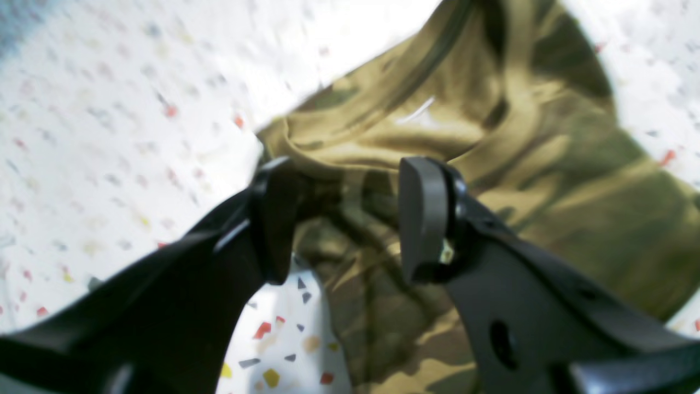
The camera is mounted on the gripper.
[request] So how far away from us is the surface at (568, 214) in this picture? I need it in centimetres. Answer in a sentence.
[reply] In this image, the depth of the surface at (568, 214) is roughly 18.7 centimetres.
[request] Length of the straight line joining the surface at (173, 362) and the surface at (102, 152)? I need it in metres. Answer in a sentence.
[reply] Measured in 3D, the distance from the surface at (173, 362) to the surface at (102, 152) is 0.277 metres.
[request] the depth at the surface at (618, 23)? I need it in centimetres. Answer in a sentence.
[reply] The surface at (618, 23) appears at a camera distance of 20.2 centimetres.
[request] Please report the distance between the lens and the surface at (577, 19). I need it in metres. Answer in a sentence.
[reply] The surface at (577, 19) is at a depth of 0.198 metres.
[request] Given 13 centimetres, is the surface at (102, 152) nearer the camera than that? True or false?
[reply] false
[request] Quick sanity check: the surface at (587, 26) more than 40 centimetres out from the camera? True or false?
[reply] false
